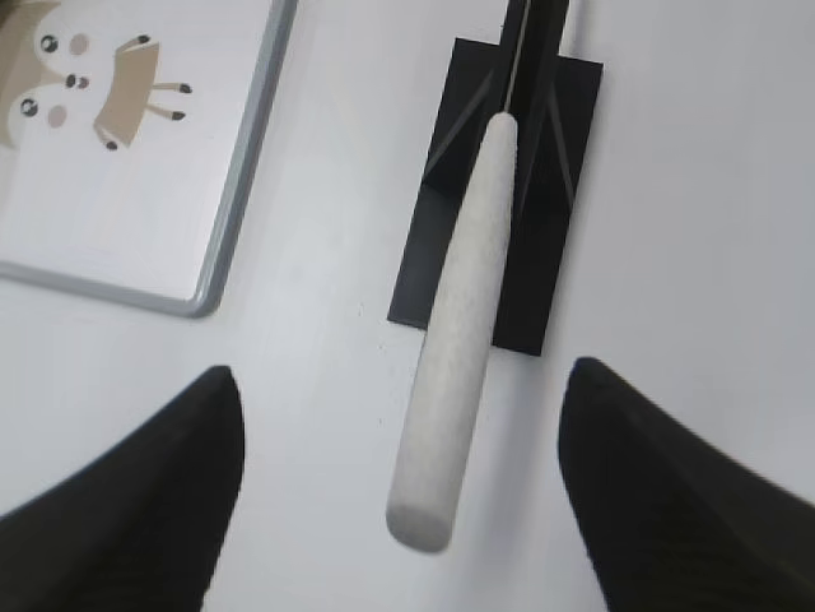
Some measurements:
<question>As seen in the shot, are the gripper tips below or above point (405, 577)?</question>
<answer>above</answer>
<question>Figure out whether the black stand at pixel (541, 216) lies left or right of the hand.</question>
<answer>right</answer>
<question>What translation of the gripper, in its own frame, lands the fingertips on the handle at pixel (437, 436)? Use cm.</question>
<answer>right: 0.9 cm, down: 3.2 cm, forward: 3.4 cm</answer>
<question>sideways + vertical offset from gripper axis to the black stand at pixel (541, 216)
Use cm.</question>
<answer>right: 7.2 cm, down: 2.5 cm</answer>
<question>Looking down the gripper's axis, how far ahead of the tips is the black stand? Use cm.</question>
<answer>19.6 cm</answer>
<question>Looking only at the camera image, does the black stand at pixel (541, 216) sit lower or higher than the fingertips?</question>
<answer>higher</answer>
